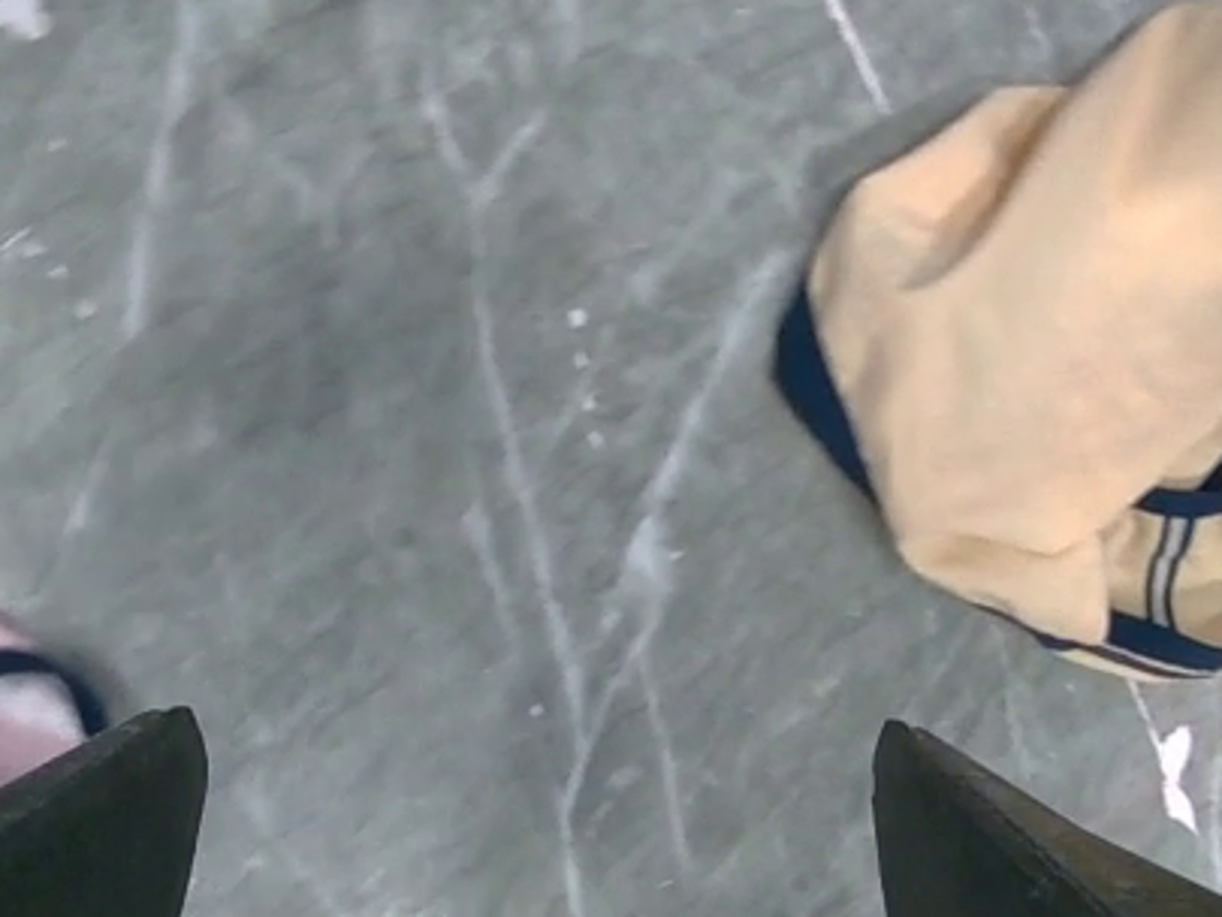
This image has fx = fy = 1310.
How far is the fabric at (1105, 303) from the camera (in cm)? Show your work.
True span ≈ 15.4 cm
Edge pixels: (1068, 90), (1171, 675)
Span in the image = √((1171 − 1068)² + (675 − 90)²) = 594 px
Distance from the camera = focal length × true span / span in the image = 1310 × 15.4 / 594 = 34.0 cm
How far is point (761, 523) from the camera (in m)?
0.335
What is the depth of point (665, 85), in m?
0.317
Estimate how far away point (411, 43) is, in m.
0.297
